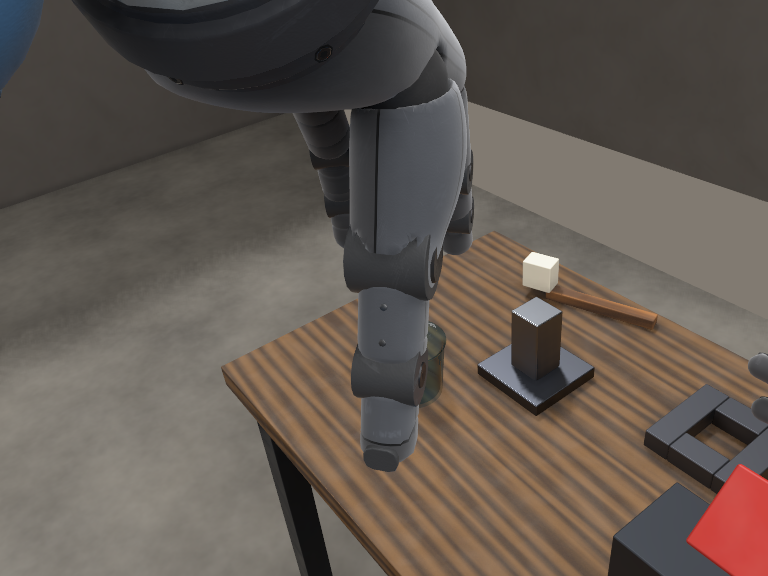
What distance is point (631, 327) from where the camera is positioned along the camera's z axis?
110.1cm

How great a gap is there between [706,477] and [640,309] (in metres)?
0.334

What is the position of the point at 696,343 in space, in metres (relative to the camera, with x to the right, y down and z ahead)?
(0.472, 0.084, 1.056)

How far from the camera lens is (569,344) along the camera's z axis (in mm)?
1083

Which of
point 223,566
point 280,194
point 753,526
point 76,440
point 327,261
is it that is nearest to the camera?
point 753,526

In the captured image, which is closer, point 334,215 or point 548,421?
point 334,215

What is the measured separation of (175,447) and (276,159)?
6.551 ft

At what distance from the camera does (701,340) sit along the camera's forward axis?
106.0 cm

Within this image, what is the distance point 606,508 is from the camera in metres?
0.833

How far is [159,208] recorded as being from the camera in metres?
3.335

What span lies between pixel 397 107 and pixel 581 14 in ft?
11.075

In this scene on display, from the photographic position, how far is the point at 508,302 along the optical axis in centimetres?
118.7

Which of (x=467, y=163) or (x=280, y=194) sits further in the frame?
(x=280, y=194)

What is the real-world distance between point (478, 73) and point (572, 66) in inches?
27.16

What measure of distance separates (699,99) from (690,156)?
0.836 ft

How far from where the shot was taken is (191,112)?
3.882m

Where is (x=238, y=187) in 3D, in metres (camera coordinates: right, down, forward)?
(-0.716, -0.495, 3.439)

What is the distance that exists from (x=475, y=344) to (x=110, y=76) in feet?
10.221

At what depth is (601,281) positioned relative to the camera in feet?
8.195

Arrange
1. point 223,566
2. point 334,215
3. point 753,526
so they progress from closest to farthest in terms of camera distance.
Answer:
point 334,215
point 753,526
point 223,566

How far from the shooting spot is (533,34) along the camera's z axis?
3.476m

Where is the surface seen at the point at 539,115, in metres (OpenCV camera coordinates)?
(0.817, -0.906, 3.669)

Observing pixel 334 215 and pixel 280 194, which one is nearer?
pixel 334 215
